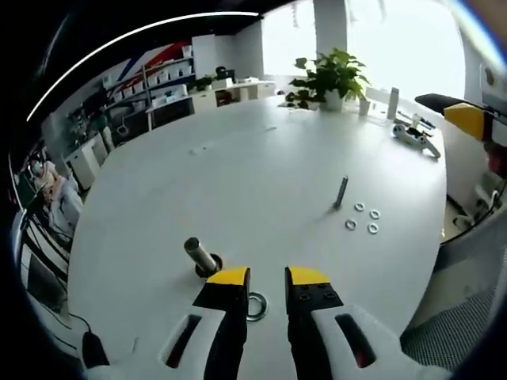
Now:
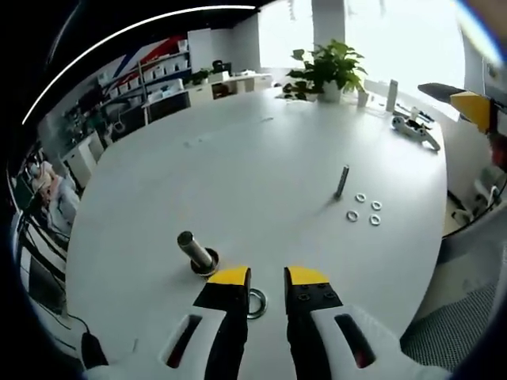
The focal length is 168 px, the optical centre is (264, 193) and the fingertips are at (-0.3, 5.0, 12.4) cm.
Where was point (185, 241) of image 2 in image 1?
[192, 246]
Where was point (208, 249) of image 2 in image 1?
[213, 255]
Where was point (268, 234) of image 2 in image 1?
[270, 241]
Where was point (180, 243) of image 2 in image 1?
[186, 248]
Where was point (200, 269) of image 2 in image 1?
[204, 273]
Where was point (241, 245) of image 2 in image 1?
[244, 251]
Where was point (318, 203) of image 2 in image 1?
[318, 211]
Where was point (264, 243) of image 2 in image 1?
[266, 249]
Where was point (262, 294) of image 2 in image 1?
[263, 297]
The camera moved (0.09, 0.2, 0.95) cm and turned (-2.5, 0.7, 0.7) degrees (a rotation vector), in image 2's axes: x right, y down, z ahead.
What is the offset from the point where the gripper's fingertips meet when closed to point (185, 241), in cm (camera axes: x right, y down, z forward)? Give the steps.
Same point in image 1: (192, 246)
Lens distortion: too large to triangulate
Depth: about 13.6 cm
Right of the camera: about -7.2 cm
Down from the camera: about 4.4 cm
Offset = (right, down, depth) - fingertips = (-7.2, 4.4, 13.6) - (-0.3, 5.0, 12.4) = (-6.9, -0.6, 1.2) cm
Between the fingers? no
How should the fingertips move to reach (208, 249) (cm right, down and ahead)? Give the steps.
Same point in image 1: (213, 255)
Lens distortion: small
With the camera's turn undone = (213, 255) rotated by (2.5, -0.7, -0.7) degrees = (212, 248)
Shift in x = 212 - 208 = 4 px, too small to triangulate
Depth: about 18.3 cm
Right of the camera: about -6.6 cm
Down from the camera: about 6.7 cm
Offset = (right, down, depth) - fingertips = (-6.6, 6.7, 18.3) - (-0.3, 5.0, 12.4) = (-6.3, 1.7, 5.9) cm
Between the fingers? no
